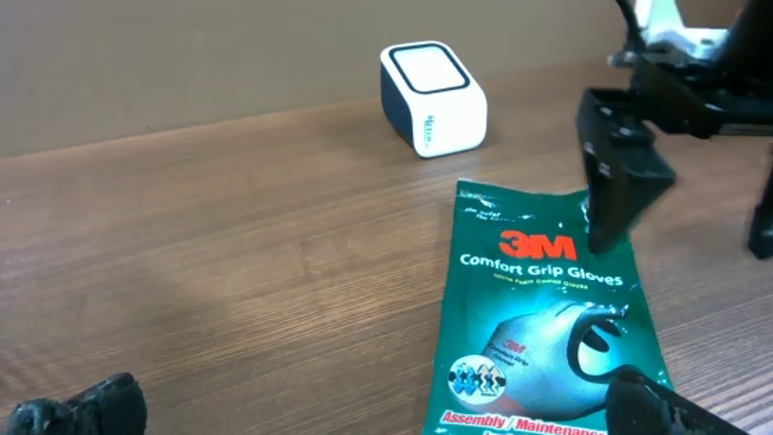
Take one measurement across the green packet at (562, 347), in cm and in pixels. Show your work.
True size ≈ 13.7 cm
Edge pixels: (440, 331), (663, 361)
Size in pixels = √((663 − 440)² + (361 − 331)²) = 225 px
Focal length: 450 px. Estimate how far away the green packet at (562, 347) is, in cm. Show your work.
Distance = focal length × true size / size in pixels = 450 × 13.7 / 225 = 27.4 cm
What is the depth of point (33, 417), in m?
0.070
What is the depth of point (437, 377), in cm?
26.6
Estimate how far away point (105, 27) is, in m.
0.474
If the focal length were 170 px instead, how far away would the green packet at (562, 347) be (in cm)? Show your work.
Distance = focal length × true size / size in pixels = 170 × 13.7 / 225 = 10.4 cm
